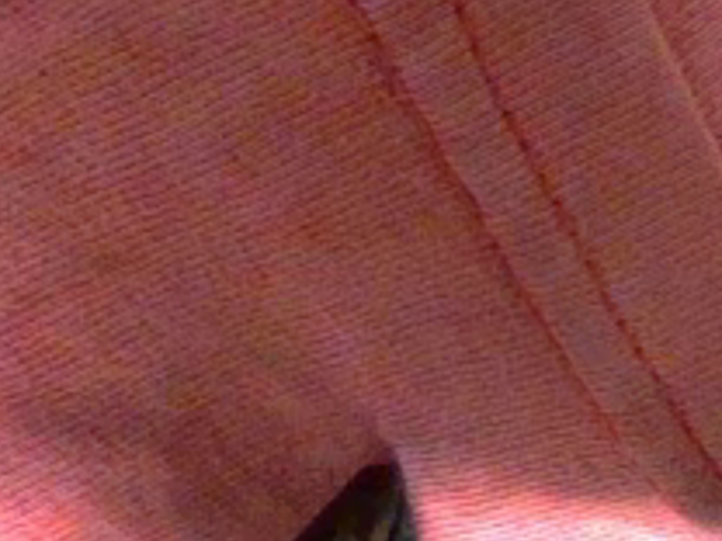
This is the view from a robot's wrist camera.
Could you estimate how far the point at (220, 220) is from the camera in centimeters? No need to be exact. 9
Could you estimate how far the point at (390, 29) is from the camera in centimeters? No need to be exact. 8
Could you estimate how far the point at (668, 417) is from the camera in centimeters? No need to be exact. 9
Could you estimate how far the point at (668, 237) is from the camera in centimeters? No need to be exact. 8
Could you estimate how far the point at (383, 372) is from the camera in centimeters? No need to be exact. 10
